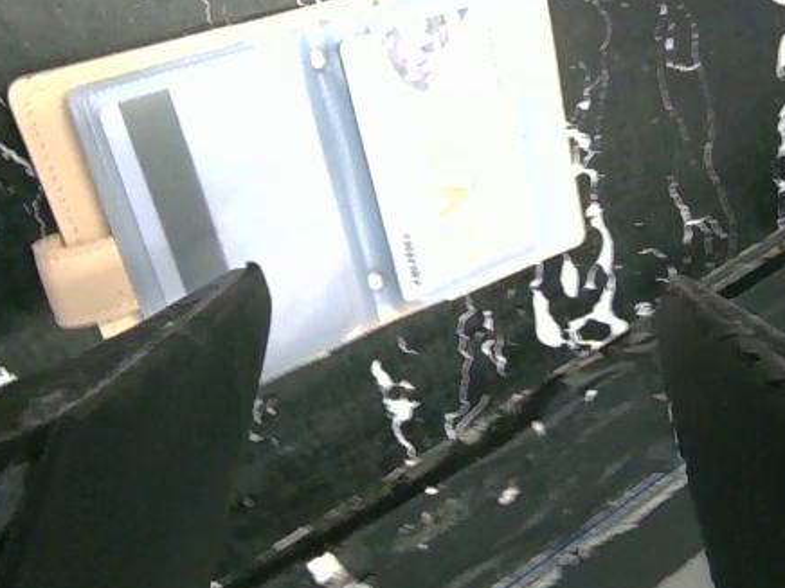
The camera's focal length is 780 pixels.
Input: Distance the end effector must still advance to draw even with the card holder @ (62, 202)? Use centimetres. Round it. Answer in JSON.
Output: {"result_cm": 4}
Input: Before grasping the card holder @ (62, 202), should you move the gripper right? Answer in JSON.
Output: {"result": false}
